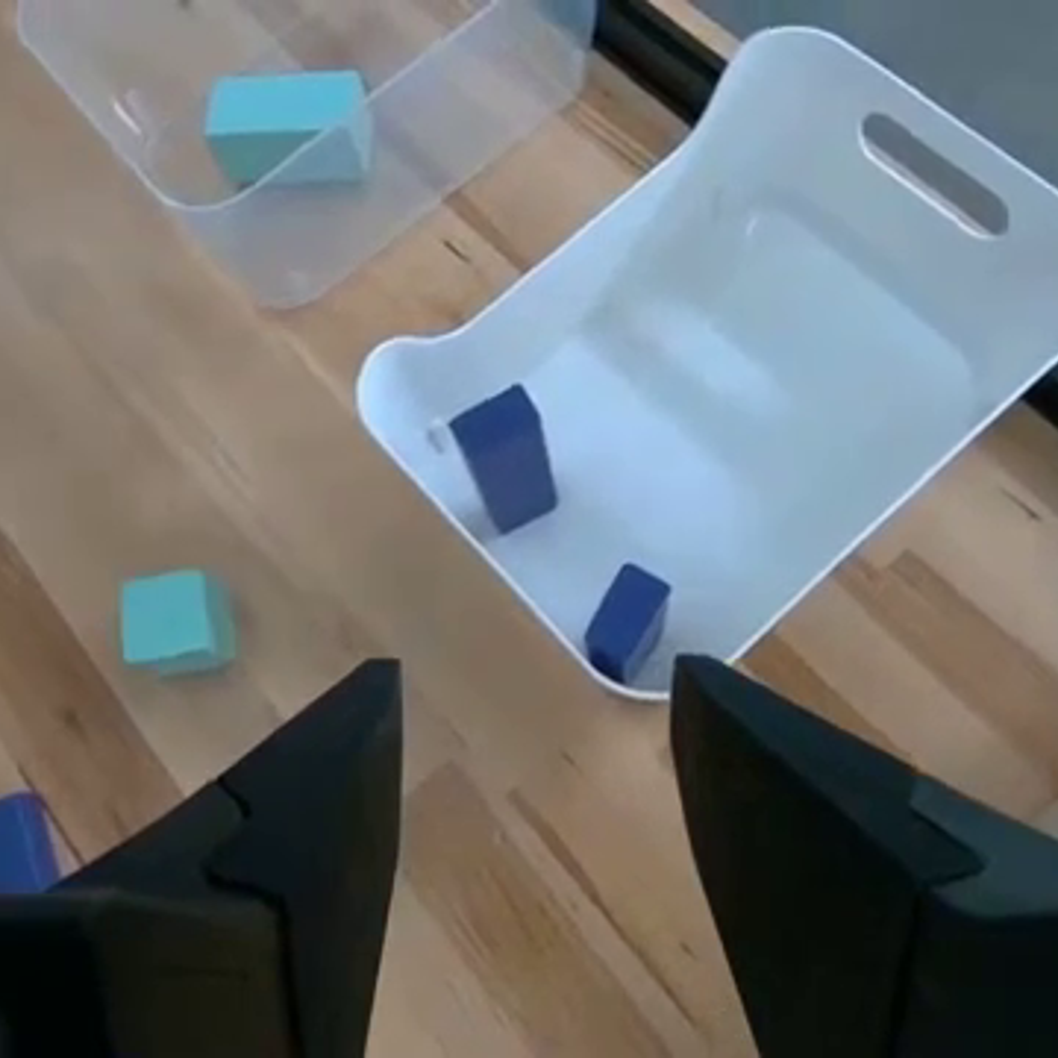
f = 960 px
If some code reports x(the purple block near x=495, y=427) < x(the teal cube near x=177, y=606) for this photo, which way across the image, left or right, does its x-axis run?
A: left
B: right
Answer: A: left
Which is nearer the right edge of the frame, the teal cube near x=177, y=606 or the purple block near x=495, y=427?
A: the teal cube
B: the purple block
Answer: B: the purple block
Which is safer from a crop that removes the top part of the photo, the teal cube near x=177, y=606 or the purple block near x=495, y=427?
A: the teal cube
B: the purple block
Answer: A: the teal cube
